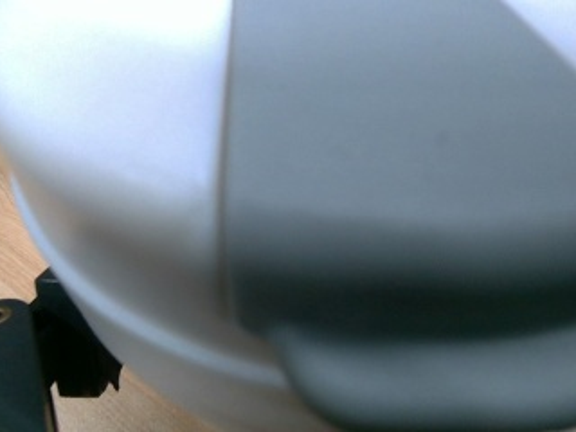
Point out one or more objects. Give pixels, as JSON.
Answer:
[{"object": "jar", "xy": [335, 180]}]

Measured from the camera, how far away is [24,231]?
0.162 metres

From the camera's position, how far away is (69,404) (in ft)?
0.364

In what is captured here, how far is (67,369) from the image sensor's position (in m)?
0.074

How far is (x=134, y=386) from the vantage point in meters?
0.124

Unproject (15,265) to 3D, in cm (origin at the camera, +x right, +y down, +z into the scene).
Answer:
(-11.0, 2.0, 15.1)

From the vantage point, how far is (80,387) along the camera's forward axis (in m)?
0.074

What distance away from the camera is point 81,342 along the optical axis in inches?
2.93

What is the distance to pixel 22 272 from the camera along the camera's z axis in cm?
14.9

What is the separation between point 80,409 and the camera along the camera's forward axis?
0.117m
